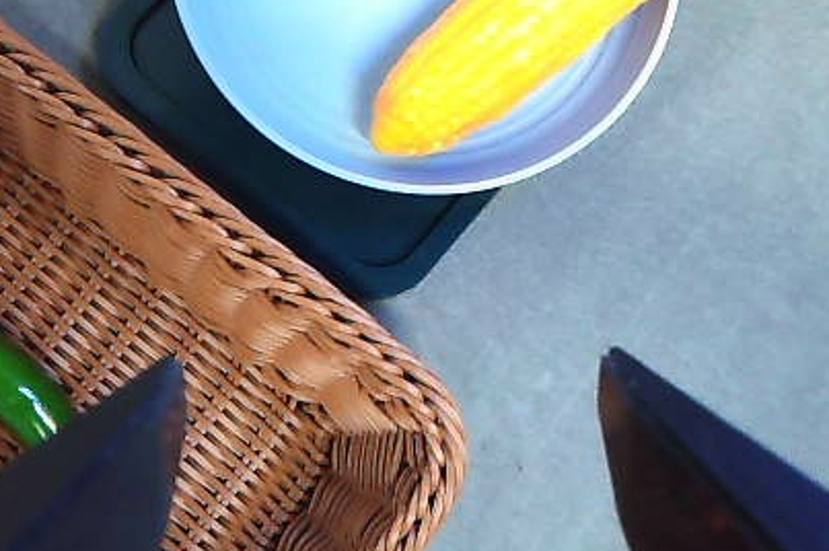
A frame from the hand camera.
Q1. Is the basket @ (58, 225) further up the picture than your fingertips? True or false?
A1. True

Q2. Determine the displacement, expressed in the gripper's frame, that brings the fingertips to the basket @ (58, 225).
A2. Left by 5.1 in / down by 3.1 in / forward by 8.7 in

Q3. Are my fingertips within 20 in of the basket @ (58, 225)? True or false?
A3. True

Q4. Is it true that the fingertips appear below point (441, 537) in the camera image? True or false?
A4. False

